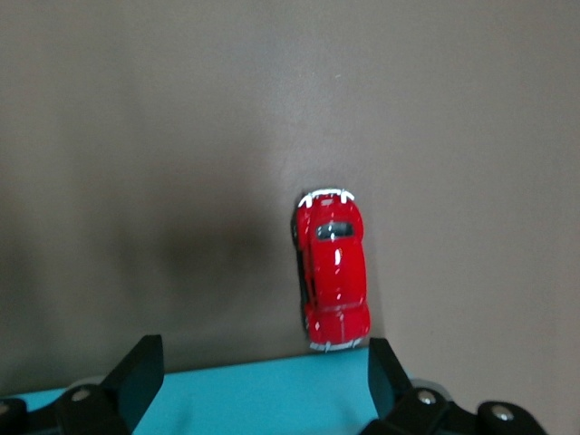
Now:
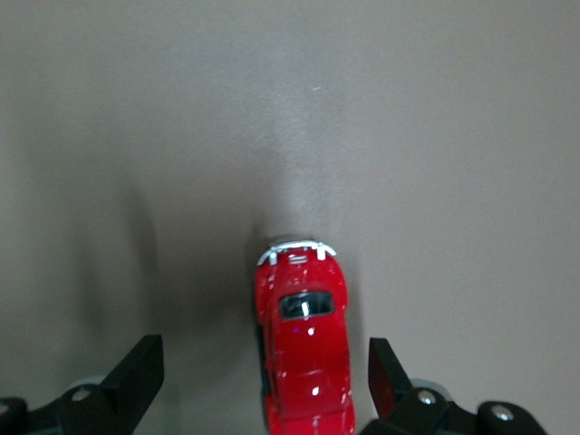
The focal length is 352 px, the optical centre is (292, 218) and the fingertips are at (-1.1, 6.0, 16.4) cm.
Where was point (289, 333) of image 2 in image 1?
[322, 253]
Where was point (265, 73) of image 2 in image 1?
[299, 66]
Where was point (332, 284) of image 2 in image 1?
[352, 219]
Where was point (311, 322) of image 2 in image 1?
[337, 246]
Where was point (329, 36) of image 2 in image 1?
[346, 36]
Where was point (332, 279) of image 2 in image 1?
[352, 216]
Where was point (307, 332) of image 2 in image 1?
[335, 252]
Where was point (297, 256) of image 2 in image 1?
[326, 200]
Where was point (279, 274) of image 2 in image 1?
[313, 212]
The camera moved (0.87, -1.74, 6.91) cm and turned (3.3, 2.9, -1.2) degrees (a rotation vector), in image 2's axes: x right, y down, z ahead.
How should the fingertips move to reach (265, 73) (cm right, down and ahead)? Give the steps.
In image 1: (299, 66)
Lens distortion: small, but the parallax is too slight for a reliable depth
Depth ≈ 17.5 cm
Right of the camera = (x − centre x) × depth / focal length = (265 − 292) × 17.5 / 352 = -1.3 cm
Down from the camera = (y − centre y) × depth / focal length = (73 − 218) × 17.5 / 352 = -7.2 cm
Offset = (right, down, depth) − fingertips = (-1.3, -7.2, 17.5) − (-1.1, 6.0, 16.4) = (-0.2, -13.2, 1.1) cm
Between the fingers? no
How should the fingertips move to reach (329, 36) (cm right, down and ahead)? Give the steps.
In image 1: (346, 36)
Lens distortion: small
Corrected for the turn = (346, 36) rotated by (-3.3, -2.9, 1.2) degrees = (330, 63)
Shift in y = 63 − 36 = 27 px
Pixels from centre = 63 − 218 = -155 px
Depth = (focal length × move down − pixels from centre × move ahead) / shift = (352 × (-1.74) − (-155) × 6.91) / 27 = (-612.48 − (-1071.05)) / 27 = 458.57 / 27 = 17.0 cm
Right of the camera = (x − centre x) × depth / focal length = (329 − 292) × 17.0 / 352 = 1.8 cm
Down from the camera = (y − centre y) × depth / focal length = (36 − 218) × 17.0 / 352 = -8.8 cm
Offset = (right, down, depth) − fingertips = (1.8, -8.8, 17.0) − (-1.1, 6.0, 16.4) = (2.9, -14.8, 0.6) cm
Between the fingers? no
